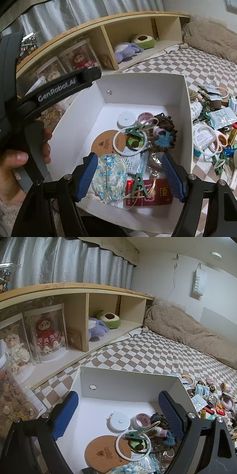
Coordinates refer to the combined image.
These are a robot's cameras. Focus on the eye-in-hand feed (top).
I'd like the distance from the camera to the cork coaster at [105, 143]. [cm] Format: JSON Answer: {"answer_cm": 28.1}
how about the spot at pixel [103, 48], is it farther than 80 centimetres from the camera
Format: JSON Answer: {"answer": false}
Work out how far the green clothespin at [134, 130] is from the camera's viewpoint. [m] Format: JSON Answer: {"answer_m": 0.272}
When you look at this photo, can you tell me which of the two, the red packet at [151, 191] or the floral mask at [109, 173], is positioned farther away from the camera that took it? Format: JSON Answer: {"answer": "floral mask"}
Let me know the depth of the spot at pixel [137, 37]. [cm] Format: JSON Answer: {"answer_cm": 64.8}
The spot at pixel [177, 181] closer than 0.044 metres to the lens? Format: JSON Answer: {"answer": false}
